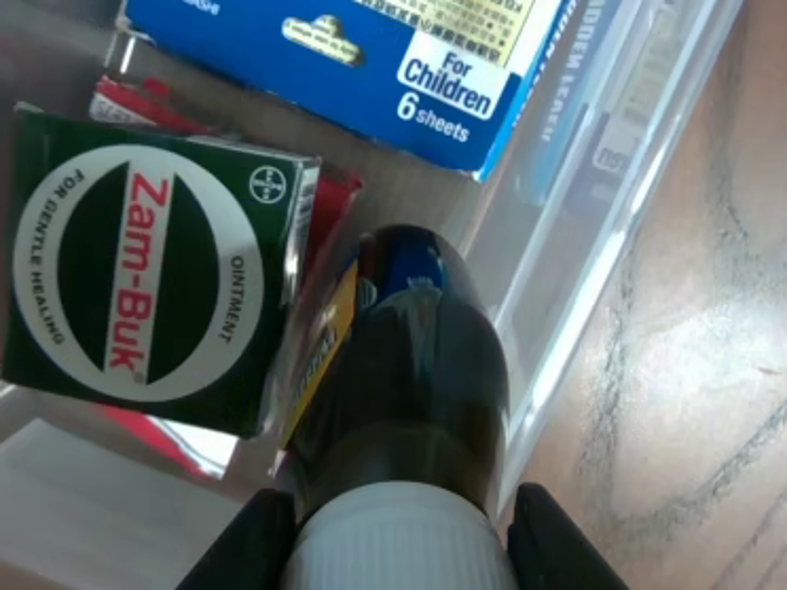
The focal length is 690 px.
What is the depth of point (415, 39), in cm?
16.9
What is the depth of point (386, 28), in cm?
16.8
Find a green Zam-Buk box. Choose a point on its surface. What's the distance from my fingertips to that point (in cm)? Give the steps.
Where the fingertips would meet: pixel (373, 523), depth ≈ 9.5 cm
Green Zam-Buk box: pixel (157, 218), depth ≈ 14.2 cm
Ahead = object depth - fingertip depth = 14.2 - 9.5 = 4.7 cm
Right of the fingertips ≈ -4.5 cm
Down from the fingertips ≈ -4.6 cm
Total distance = √(ahead² + right² + down²) = √(4.7² + (-4.5)² + (-4.6)²) = 8.0 cm
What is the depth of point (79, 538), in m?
0.230
